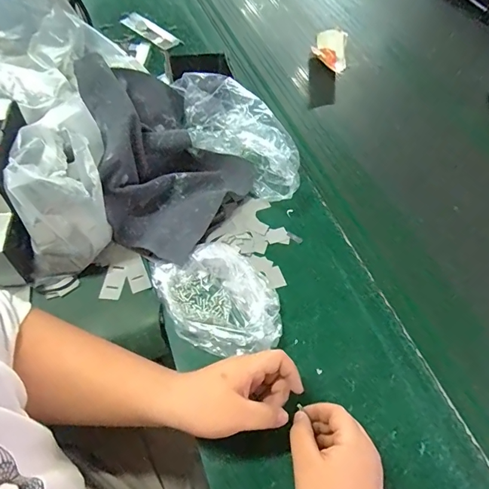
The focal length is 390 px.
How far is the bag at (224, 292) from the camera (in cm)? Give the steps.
Edge pixels: (157, 295), (278, 295)
Physical size: about 15.0 cm
Size in pixels = 278 - 157 = 121 px
Distance from the camera = focal length * physical size / size in pixels = 390 * 15.0 / 121 = 48.3 cm
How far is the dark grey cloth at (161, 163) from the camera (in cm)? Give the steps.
Edge pixels: (74, 62), (220, 206)
Physical size: about 29.4 cm
Size in pixels = sqrt((220 - 74)^2 + (206 - 62)^2) = 205 px
Distance from the camera = focal length * physical size / size in pixels = 390 * 29.4 / 205 = 55.9 cm
